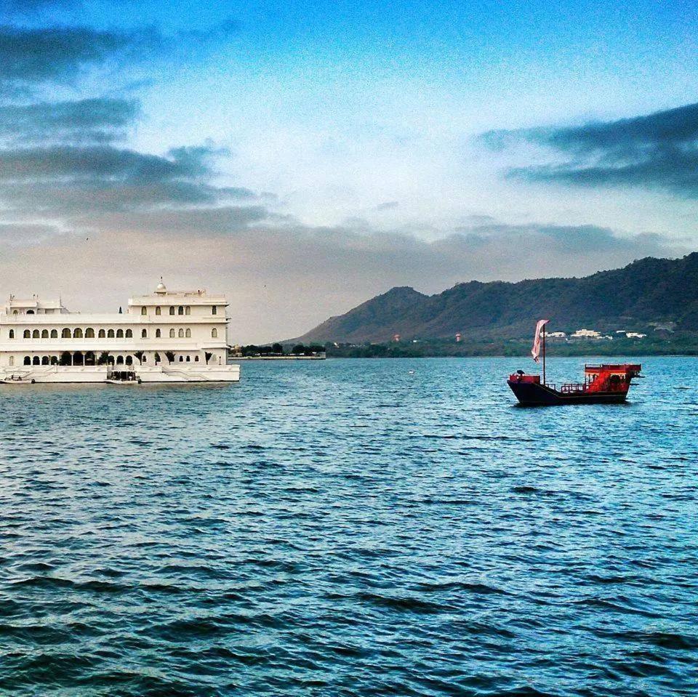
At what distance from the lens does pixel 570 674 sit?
12.2 metres

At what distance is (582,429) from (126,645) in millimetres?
39776

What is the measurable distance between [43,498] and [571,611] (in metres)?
17.9

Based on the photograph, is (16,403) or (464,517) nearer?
(464,517)

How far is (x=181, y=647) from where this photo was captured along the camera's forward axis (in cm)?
1323

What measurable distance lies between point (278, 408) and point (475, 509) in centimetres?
4261

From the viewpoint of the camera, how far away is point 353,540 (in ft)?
65.7

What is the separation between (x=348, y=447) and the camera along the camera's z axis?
3947 centimetres

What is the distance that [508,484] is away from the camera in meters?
28.5

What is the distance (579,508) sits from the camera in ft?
79.2

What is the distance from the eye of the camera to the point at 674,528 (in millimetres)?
21562

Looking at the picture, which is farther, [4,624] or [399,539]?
[399,539]

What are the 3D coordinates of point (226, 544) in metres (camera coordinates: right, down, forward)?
(-3.26, 5.22, 19.72)

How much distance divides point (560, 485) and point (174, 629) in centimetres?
1821

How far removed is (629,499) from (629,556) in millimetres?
7467

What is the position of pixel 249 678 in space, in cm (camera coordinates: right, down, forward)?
(-162, 536, 1203)

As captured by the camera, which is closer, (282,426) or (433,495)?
(433,495)

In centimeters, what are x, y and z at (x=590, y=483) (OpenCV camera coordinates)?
(936, 524, 2870)

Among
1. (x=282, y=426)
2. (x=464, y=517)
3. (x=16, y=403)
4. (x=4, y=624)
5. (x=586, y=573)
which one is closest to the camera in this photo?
(x=4, y=624)

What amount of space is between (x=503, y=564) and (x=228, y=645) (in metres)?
7.41

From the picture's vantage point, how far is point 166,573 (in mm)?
17188

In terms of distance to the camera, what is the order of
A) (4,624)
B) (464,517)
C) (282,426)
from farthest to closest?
1. (282,426)
2. (464,517)
3. (4,624)

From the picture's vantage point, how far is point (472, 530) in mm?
21016
